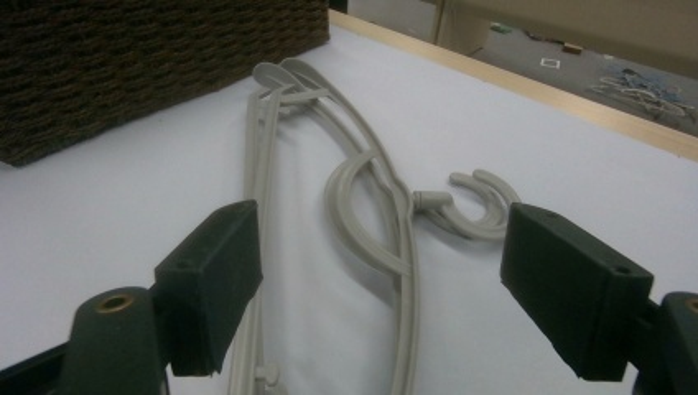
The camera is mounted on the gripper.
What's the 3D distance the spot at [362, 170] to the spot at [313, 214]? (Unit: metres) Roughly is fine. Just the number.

0.06

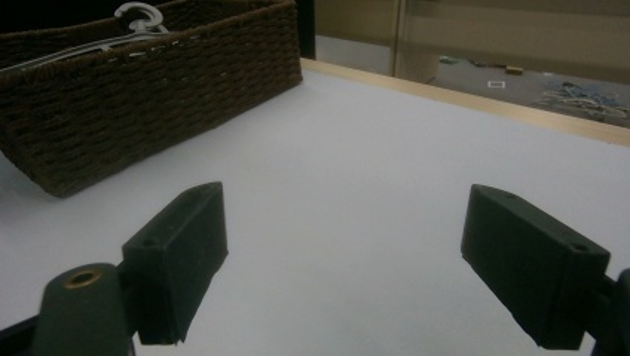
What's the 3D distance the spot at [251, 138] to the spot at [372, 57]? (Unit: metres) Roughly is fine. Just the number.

2.06

